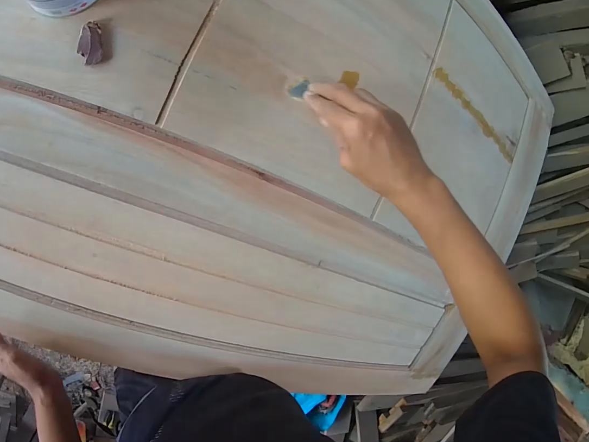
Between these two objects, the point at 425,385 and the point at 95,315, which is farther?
the point at 425,385

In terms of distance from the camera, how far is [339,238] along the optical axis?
49.6cm

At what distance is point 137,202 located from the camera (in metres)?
0.360

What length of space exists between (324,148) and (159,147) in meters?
0.212

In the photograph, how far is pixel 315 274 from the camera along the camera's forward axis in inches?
19.51

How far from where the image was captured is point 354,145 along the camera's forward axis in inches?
13.04

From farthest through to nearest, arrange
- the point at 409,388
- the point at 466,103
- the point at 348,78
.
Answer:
1. the point at 409,388
2. the point at 466,103
3. the point at 348,78

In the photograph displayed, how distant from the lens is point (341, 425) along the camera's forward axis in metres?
1.850

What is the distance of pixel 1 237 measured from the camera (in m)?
0.292

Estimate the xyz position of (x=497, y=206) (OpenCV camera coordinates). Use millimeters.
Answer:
(463, -37, 654)

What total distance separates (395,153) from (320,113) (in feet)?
0.297

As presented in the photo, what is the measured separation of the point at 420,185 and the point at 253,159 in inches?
7.90

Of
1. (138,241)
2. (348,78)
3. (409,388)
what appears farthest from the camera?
(409,388)

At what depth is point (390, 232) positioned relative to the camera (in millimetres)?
541

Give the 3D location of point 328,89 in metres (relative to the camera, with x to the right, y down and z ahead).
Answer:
(0.041, -0.146, 0.351)

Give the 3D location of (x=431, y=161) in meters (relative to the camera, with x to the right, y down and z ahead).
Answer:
(0.234, -0.100, 0.524)

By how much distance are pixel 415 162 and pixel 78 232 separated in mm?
389

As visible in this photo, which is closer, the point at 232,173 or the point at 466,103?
the point at 232,173

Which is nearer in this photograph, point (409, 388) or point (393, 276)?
point (393, 276)

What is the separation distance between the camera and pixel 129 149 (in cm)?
33.5

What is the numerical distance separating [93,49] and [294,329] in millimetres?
480

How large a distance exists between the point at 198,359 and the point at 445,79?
60.9 cm

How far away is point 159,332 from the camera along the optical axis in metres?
0.422
